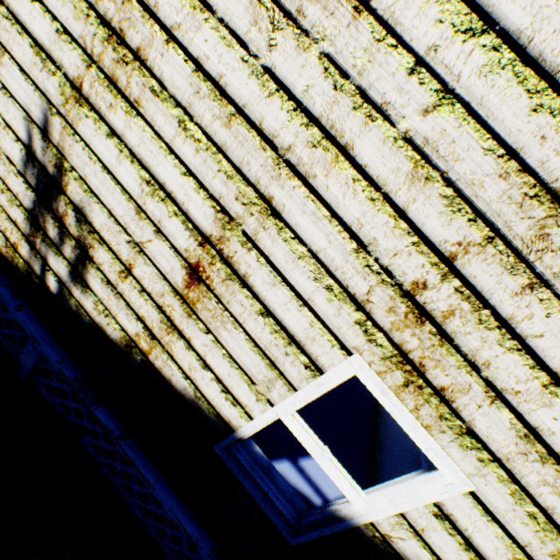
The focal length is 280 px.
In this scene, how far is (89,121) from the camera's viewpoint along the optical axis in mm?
2068

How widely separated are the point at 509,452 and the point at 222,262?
6.64ft

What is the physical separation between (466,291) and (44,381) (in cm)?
441

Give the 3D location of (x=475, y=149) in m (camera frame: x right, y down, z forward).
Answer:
(0.90, -0.60, 1.29)

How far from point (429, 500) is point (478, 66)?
2.40 m

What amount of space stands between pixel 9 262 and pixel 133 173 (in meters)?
2.01

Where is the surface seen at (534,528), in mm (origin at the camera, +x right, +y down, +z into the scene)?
(1451, 1421, 1599)

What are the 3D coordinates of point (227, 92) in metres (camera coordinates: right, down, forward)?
(-0.31, -1.10, 1.65)

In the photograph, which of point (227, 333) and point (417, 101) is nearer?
point (417, 101)

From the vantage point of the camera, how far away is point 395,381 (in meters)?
1.69

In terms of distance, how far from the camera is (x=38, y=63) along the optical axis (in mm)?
2115

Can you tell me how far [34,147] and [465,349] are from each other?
3.50 metres

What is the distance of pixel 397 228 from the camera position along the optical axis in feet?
4.88

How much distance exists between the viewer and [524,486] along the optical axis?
156cm

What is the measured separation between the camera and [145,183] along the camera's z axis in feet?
6.61

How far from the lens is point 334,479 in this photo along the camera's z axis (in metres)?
2.02

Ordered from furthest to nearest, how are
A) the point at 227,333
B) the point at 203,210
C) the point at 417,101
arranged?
the point at 227,333
the point at 203,210
the point at 417,101

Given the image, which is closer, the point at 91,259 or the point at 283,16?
the point at 283,16

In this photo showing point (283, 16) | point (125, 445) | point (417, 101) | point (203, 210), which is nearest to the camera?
point (417, 101)

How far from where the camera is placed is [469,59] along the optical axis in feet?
4.01

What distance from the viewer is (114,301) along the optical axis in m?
2.44

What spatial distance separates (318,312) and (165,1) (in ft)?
6.78

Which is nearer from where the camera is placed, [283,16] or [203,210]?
[283,16]
